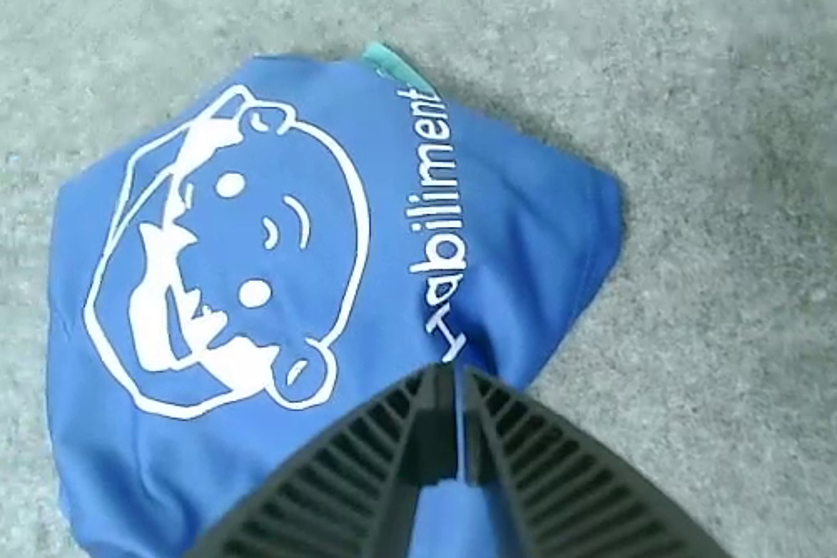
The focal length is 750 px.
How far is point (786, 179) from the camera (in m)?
0.31
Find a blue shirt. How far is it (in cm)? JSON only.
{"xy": [303, 304], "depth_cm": 27.6}
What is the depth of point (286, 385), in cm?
28.0
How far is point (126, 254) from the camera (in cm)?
30.5
